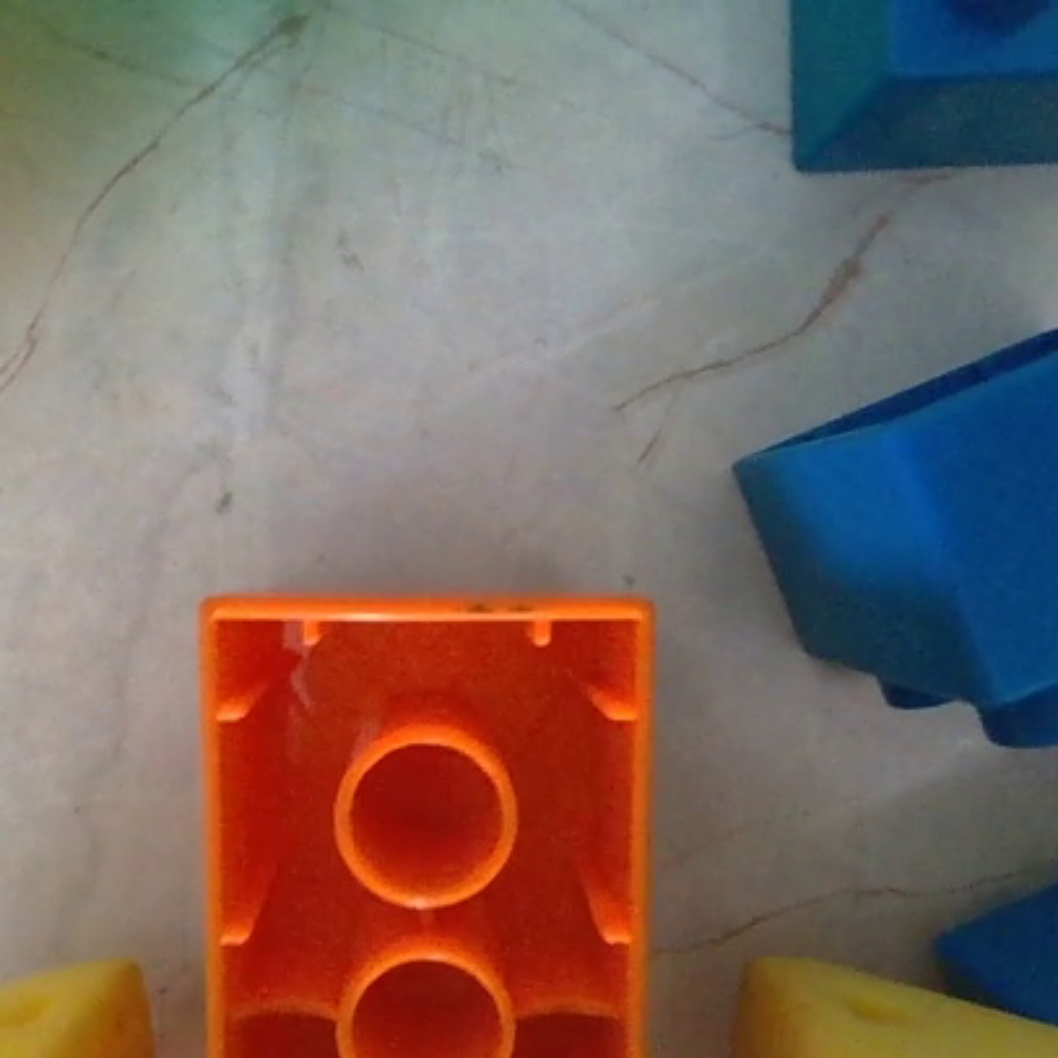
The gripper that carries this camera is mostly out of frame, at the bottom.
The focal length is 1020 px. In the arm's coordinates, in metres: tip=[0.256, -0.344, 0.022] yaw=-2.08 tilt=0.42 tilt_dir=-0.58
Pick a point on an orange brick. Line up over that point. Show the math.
Orange brick: at (427, 781)
Spot straight below the gripper: (440, 1013)
Error right in the picture ≈ -0.001 m
Error up in the picture ≈ 0.022 m
Picture right, in the arm's axes = (cos(yaw), sin(yaw)) = (cos(-2.08), sin(-2.08)) = (-0.487, -0.873)
Picture up, in the arm's axes = (-sin(yaw), cos(yaw)) = (0.873, -0.487)
Move = error right × picture right + error up × picture up = -0.001 × (-0.487, -0.873) + 0.022 × (0.873, -0.487) = (0.020, -0.010) m
New position = tip + move = (0.256, -0.344) + (0.020, -0.010) = (0.276, -0.354) m
Length of the move = √(0.020² + (-0.010)²) = 0.022 m
Lined up already (within 0.02 m)? 0.022 ≥ 0.02, so no
